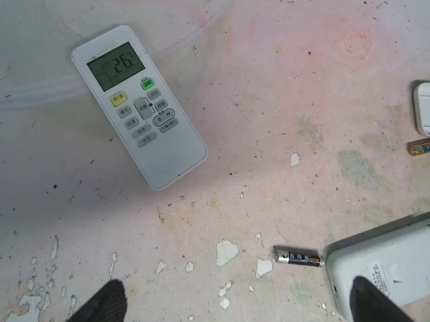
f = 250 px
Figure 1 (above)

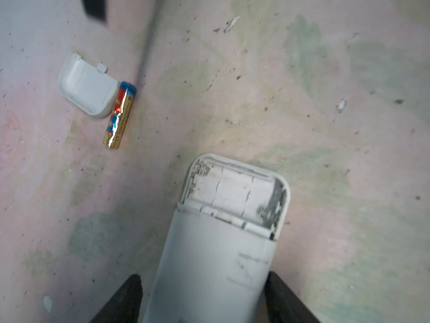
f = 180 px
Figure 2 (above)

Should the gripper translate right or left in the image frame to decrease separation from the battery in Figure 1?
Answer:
Right
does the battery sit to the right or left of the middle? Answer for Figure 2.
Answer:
Left
